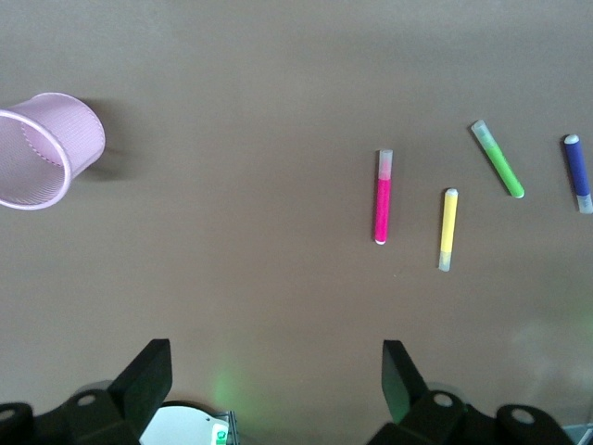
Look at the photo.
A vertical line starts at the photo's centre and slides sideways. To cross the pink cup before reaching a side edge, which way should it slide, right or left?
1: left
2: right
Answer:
1
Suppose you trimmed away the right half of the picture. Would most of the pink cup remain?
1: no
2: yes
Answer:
2
